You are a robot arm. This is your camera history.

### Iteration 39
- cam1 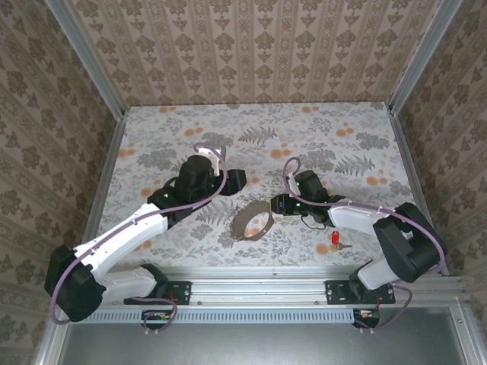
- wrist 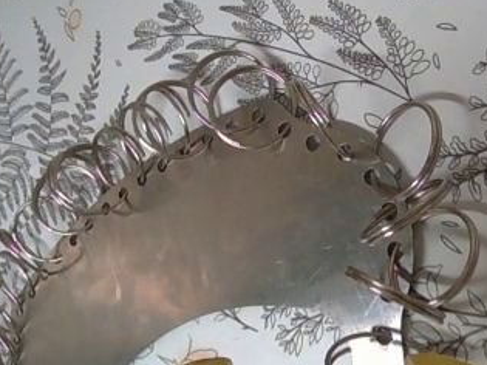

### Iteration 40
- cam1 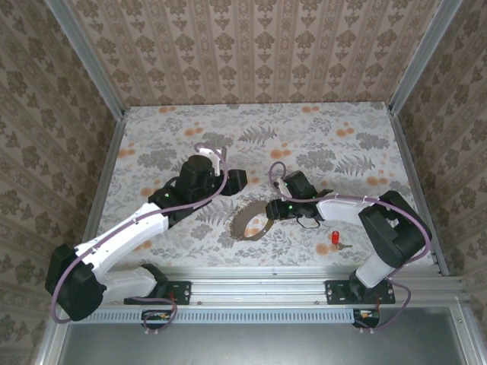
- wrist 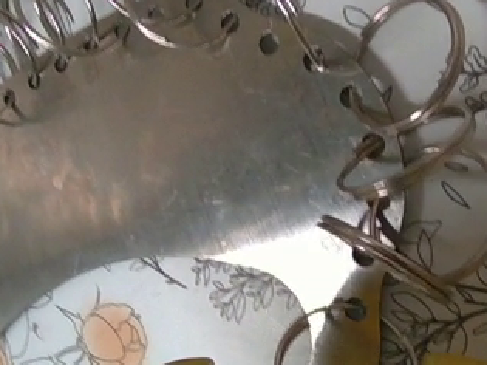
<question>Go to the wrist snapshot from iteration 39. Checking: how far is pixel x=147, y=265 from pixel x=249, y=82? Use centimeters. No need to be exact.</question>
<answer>It's about 6 centimetres.</answer>
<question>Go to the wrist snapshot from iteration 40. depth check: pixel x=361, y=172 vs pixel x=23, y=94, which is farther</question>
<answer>Pixel x=23, y=94, by depth.</answer>
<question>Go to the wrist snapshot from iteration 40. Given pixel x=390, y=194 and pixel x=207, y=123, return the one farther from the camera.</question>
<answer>Looks like pixel x=207, y=123.</answer>
